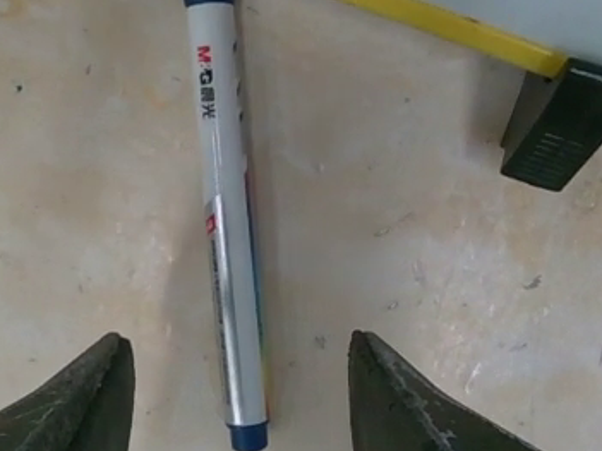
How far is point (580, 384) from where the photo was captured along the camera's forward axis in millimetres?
174

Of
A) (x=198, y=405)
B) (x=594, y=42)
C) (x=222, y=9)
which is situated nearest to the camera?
(x=594, y=42)

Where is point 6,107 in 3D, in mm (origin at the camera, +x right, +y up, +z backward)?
(-68, 27, -167)

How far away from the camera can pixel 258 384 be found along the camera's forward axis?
0.17m

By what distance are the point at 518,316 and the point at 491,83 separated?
5.3 cm

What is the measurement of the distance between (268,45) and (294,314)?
0.201 ft

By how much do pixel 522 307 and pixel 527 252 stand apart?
0.042 ft

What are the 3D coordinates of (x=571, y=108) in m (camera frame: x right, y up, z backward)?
(0.047, 0.020, -0.134)

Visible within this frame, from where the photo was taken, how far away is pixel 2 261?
17.2 centimetres

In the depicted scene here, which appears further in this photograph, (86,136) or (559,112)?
(86,136)

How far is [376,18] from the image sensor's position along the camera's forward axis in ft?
0.54

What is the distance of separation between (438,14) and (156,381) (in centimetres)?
10.4

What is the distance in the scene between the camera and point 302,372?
175 millimetres

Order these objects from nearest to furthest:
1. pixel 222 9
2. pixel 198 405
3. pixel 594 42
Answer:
pixel 594 42 → pixel 222 9 → pixel 198 405

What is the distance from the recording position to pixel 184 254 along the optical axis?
0.17 meters

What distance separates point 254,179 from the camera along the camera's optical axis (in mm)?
169

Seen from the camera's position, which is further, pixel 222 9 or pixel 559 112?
pixel 222 9

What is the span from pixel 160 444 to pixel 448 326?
0.07 metres

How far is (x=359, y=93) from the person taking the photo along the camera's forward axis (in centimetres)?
16.6

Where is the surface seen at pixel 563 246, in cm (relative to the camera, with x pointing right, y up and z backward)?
(5.9, -0.5, -17.0)

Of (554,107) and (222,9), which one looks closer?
(554,107)

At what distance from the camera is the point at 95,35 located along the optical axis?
0.16 m

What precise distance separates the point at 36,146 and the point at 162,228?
0.03m
